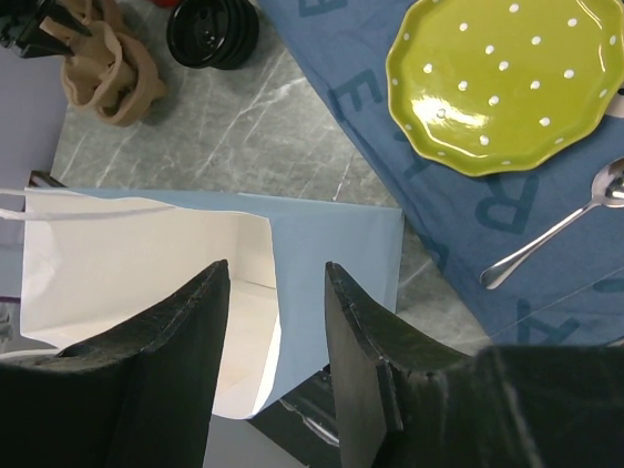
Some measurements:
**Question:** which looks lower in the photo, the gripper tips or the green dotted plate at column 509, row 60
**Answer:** the gripper tips

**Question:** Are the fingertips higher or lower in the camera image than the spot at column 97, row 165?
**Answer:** lower

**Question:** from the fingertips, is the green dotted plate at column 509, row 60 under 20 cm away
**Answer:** nope

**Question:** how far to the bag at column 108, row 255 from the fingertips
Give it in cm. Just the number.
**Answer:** 25.7

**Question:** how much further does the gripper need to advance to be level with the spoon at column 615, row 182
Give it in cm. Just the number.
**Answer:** 16.9

